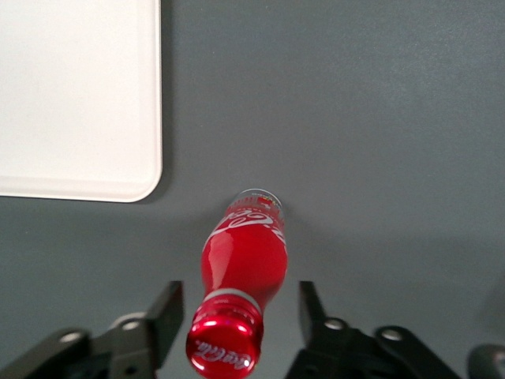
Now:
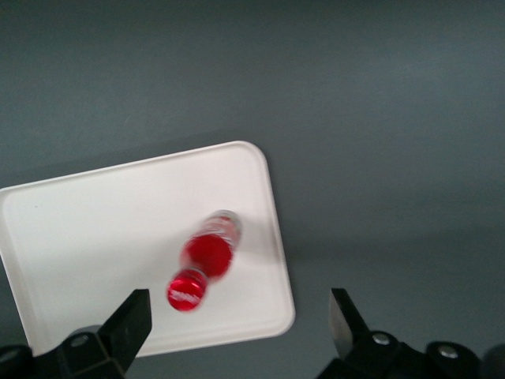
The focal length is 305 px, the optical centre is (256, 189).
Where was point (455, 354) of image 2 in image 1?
on the gripper
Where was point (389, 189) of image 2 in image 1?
[340, 17]
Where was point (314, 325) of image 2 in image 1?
[192, 203]
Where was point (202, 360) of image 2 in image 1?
[27, 219]
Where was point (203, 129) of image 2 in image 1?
out of view
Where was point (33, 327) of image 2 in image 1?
out of view
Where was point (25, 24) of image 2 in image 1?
out of view
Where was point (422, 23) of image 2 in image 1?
out of view
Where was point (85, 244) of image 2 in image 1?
out of view
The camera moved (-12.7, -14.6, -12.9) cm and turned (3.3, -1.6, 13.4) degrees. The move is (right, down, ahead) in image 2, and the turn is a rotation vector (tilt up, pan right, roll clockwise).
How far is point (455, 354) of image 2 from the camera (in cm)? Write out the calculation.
Same point in image 1: it moves with the camera, so can't triangulate
Depth ≈ 8.4 cm
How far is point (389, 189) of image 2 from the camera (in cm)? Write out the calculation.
Same point in image 1: (340, 17)
Lens distortion: small
Without the rotation = (340, 17) rotated by (-3.3, 1.6, -13.4) degrees = (307, 23)
Shift in y = 23 − 189 = -166 px
Pixels from centre = 23 − 189 = -166 px
Depth = (focal length × move down − pixels from centre × move ahead) / shift = (305 × (-14.6) − (-166) × (-12.9)) / (-166) = (-4453 − 2141.4) / (-166) = -6594.4 / (-166) = 39.7 cm
